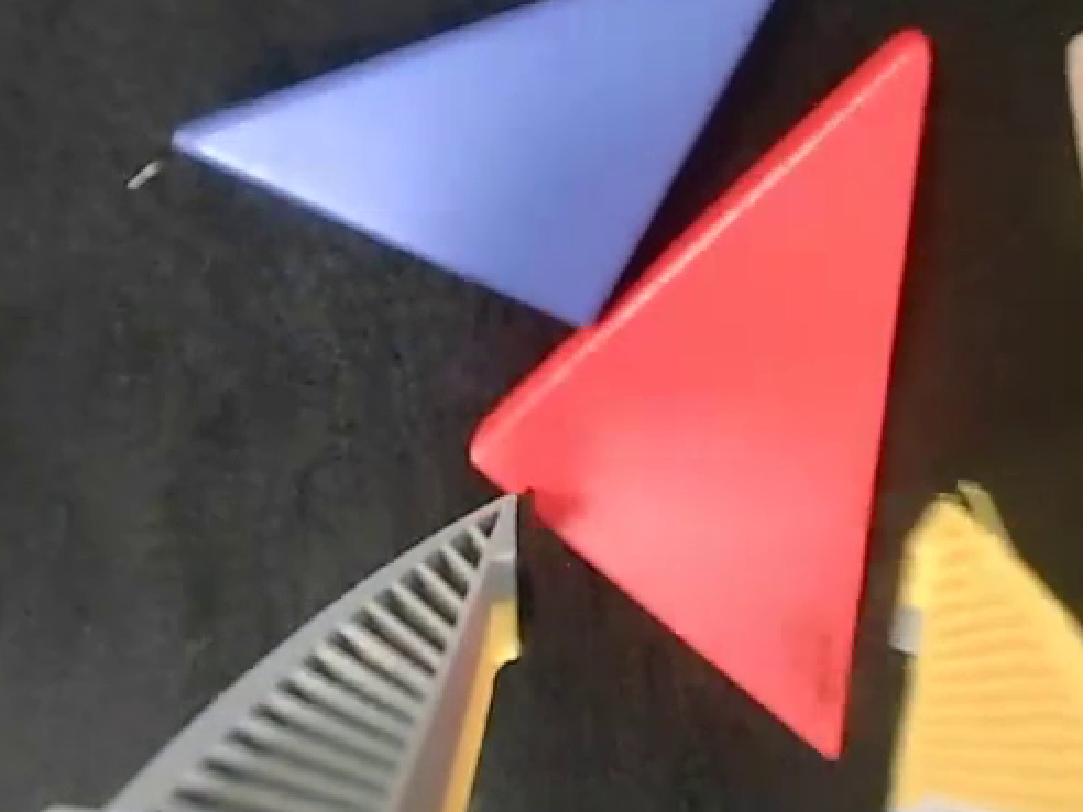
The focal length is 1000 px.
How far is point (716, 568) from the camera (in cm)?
12.9
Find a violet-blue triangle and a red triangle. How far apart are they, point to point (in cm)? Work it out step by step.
Violet-blue triangle: at (507, 135), depth ≈ 10.4 cm
Red triangle: at (727, 377), depth ≈ 11.8 cm
Gap in the image plane ≈ 3.5 cm
Depth gap = 11.8 - 10.4 = 1.4 cm
Distance = √(gap in the image plane² + depth gap²) = √(3.5² + 1.4²) = 3.8 cm
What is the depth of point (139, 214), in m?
0.12
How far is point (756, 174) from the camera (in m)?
0.11
